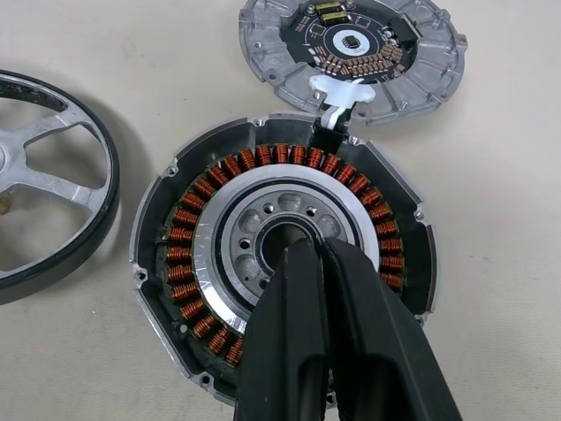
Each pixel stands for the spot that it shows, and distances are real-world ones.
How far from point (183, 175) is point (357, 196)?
59 mm

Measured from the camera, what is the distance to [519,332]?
12.9cm

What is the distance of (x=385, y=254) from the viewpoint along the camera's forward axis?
0.12m

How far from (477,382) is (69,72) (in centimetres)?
19.7

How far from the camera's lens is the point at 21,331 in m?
0.11

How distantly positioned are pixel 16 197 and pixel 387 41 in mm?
158

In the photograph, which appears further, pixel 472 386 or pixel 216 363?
pixel 472 386

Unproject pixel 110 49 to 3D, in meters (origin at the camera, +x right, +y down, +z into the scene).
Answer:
(-0.075, -0.071, 0.152)

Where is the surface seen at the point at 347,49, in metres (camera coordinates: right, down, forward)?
(0.027, -0.065, 0.143)

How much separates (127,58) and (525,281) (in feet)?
0.62

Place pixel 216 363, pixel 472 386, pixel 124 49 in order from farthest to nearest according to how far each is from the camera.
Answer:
pixel 124 49, pixel 472 386, pixel 216 363

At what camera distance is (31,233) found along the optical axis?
0.395 feet

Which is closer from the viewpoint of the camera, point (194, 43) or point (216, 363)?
point (216, 363)

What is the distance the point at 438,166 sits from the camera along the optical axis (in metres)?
0.15

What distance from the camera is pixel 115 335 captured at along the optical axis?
11.3cm

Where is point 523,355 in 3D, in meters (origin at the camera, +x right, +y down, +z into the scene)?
(0.088, 0.052, 0.126)

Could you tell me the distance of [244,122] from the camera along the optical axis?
0.386 feet

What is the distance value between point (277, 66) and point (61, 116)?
0.262ft

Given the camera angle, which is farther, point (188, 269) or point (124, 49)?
point (124, 49)

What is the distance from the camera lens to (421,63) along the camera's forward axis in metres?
0.14

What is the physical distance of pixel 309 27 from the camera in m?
0.15

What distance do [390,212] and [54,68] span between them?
14.8 centimetres

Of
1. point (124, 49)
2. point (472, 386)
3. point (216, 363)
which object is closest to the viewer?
point (216, 363)
